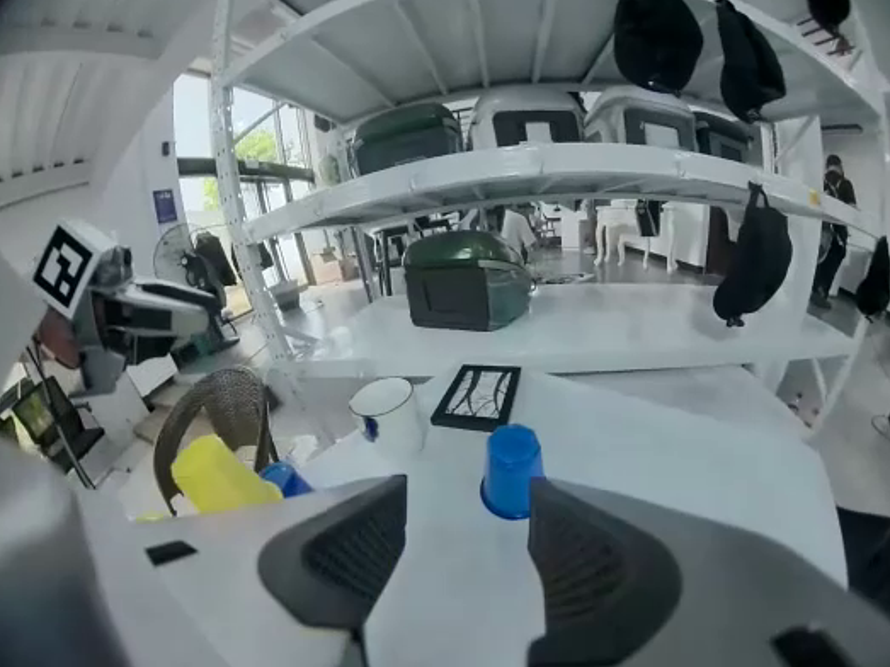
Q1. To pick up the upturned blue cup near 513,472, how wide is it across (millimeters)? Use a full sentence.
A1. The real width of the upturned blue cup near 513,472 is roughly 51mm.

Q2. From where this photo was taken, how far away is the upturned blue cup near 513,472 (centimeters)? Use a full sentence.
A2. From where the picture was taken, the upturned blue cup near 513,472 is about 21.0cm away.

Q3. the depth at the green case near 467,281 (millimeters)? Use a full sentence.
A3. Looking through the camera, the green case near 467,281 is about 590mm away.

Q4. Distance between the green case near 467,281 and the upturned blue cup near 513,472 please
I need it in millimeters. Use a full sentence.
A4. distance from the green case near 467,281 to the upturned blue cup near 513,472 is roughly 471mm

